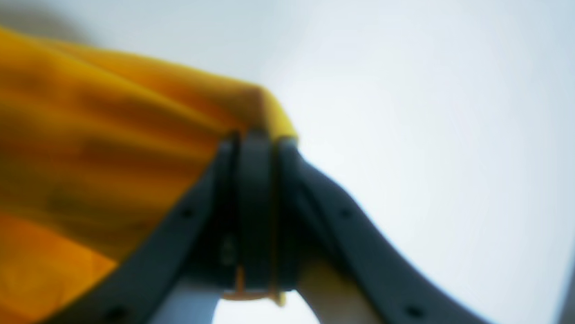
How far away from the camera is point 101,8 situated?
0.197m

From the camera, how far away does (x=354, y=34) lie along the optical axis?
10.11 inches

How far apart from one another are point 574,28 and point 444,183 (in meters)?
0.189

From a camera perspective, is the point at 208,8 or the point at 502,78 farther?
the point at 502,78

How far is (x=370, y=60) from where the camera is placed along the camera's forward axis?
0.263 metres

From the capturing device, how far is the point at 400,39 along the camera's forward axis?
10.68 inches

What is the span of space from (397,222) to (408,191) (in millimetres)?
24

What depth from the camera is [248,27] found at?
0.752ft

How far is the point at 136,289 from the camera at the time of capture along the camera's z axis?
6.1 centimetres

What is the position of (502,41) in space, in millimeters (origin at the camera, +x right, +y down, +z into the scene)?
(168, -94, 309)

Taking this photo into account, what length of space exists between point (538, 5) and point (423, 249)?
221 millimetres

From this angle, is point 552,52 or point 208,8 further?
point 552,52

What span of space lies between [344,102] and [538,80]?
189 mm

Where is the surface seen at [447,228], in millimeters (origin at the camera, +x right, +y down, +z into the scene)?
(124, 52, 300)

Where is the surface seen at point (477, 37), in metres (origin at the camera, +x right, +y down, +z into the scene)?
(0.144, -0.094, 0.299)

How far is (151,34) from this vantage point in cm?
20.7

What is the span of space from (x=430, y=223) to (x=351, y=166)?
8.5 cm

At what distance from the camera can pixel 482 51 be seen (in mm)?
302

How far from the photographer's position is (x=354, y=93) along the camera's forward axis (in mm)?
259

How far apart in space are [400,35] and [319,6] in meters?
0.064
